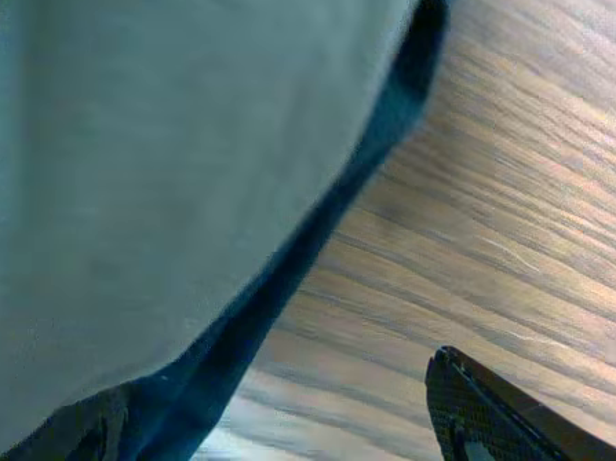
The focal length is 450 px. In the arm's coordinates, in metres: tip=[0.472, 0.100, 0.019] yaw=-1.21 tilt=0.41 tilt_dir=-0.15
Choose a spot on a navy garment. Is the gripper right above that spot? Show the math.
Navy garment: at (181, 397)
Going straight down, the gripper lands at: (253, 326)
Gap right in the picture ≈ -0.020 m
Gap up in the picture ≈ -0.019 m
Picture right, in the arm's axes = (cos(yaw), sin(yaw)) = (cos(-1.21), sin(-1.21)) = (0.353, -0.936)
Picture up, in the arm's axes = (-sin(yaw), cos(yaw)) = (0.936, 0.353)
Move = gap right · picture right + gap up · picture up = -0.020 · (0.353, -0.936) + (-0.019) · (0.936, 0.353) = (-0.025, 0.012) m
Target = tip + move = (0.472, 0.100) + (-0.025, 0.012) = (0.447, 0.112) m
Distance to move = √((-0.025)² + 0.012²) = 0.028 m
Lined up (within 0.02 m)? 0.028 ≥ 0.02, so no
